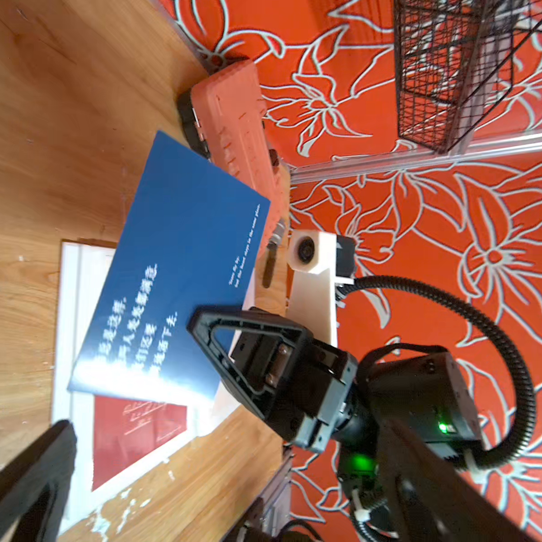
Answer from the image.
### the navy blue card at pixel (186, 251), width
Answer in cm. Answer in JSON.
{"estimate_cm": 9.5}

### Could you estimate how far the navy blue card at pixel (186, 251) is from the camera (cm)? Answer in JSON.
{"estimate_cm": 20.0}

